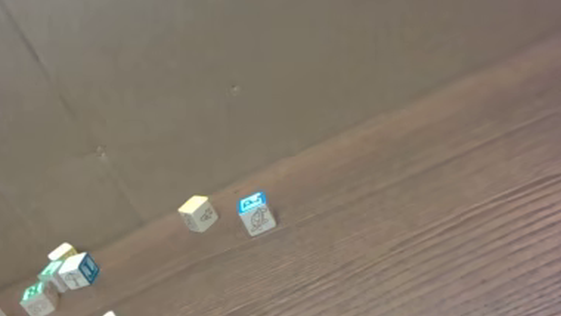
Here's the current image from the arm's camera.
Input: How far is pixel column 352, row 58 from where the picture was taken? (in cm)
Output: about 60.9 cm
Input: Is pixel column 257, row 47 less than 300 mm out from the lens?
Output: nope
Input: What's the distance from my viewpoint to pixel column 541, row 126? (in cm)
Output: about 46.6 cm
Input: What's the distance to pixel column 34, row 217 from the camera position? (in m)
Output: about 0.620 m
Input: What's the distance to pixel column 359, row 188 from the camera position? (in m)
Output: about 0.499 m
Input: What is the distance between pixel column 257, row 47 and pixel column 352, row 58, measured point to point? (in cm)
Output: about 11.7 cm
